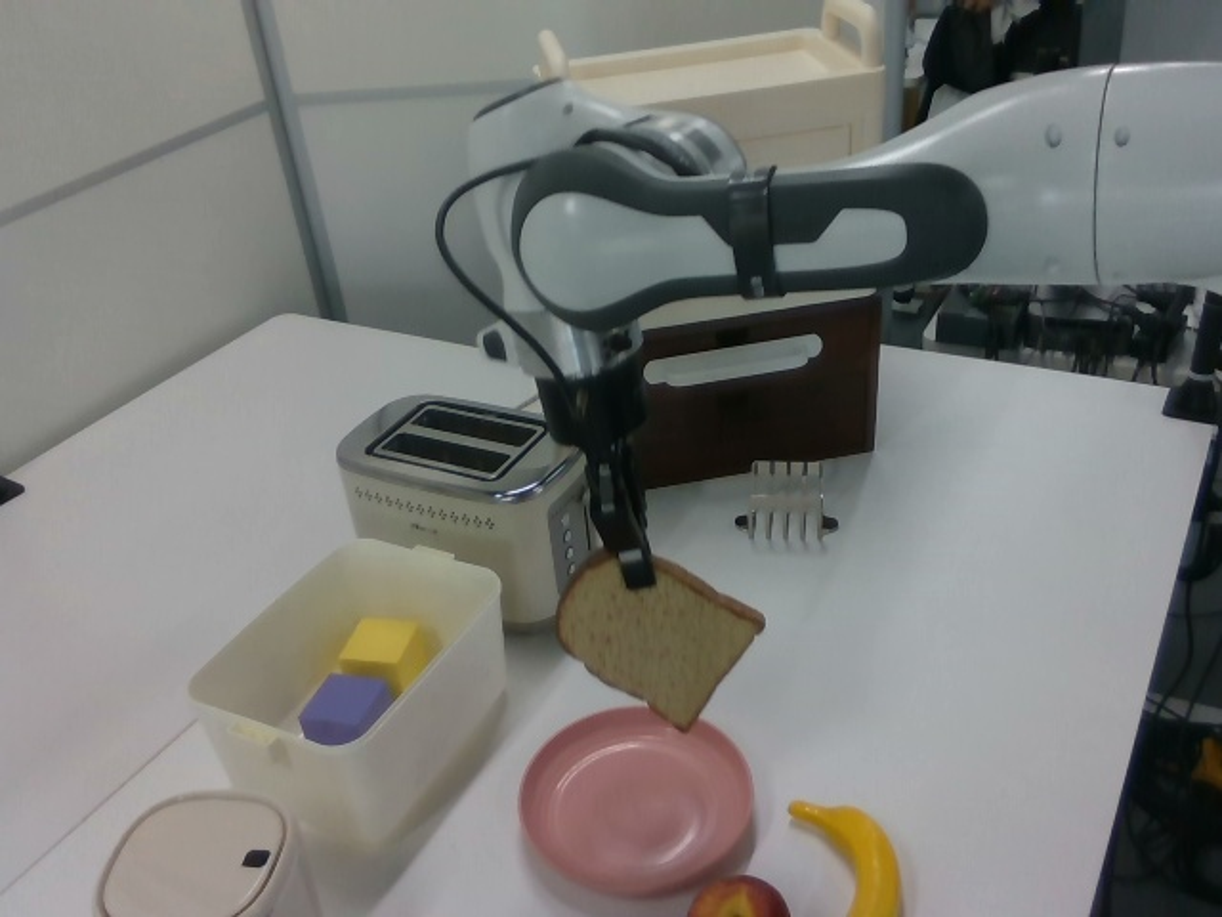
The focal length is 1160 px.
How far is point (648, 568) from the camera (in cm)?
86.5
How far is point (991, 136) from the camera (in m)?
0.570
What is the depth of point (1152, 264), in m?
0.571
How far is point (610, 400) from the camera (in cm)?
79.1
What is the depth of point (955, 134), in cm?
57.6
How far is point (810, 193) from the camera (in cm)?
58.1
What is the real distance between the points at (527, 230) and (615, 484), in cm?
23.0
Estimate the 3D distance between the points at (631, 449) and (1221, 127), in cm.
43.7
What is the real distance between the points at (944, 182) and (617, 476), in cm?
32.3
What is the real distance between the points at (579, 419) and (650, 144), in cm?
20.4
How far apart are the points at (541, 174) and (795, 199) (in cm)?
14.4
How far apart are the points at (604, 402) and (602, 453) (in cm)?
3.7
